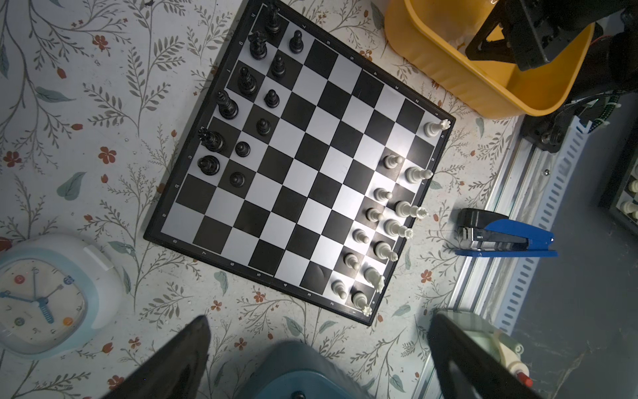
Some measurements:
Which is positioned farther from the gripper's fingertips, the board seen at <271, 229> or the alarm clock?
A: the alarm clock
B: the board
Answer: A
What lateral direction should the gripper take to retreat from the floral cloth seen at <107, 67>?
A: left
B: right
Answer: B
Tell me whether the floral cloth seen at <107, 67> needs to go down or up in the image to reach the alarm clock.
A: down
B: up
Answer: A
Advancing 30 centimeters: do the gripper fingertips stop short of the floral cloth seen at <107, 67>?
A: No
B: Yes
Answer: A
